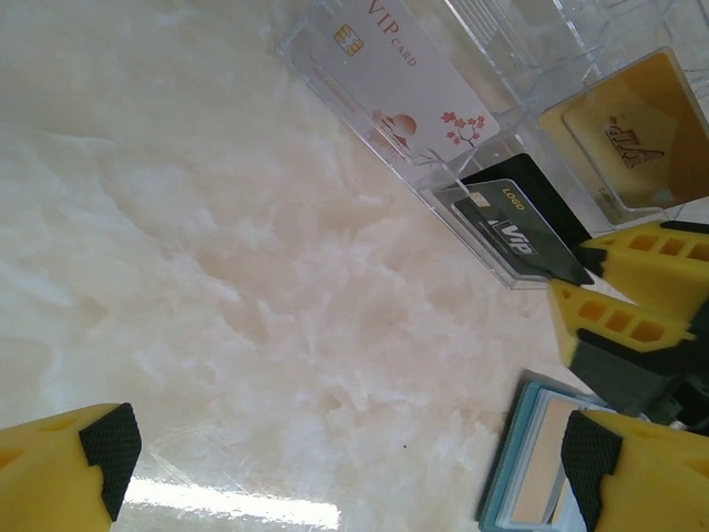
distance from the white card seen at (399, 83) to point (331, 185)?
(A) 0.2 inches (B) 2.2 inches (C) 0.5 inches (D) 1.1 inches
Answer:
B
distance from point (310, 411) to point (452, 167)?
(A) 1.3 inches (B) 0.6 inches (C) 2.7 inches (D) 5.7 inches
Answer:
D
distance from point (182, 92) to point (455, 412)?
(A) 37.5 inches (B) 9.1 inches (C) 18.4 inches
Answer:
B
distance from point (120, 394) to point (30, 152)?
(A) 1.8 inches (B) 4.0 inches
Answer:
B
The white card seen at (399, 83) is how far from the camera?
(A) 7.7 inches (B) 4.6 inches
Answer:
A
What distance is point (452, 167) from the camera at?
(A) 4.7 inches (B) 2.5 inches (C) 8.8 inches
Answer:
C
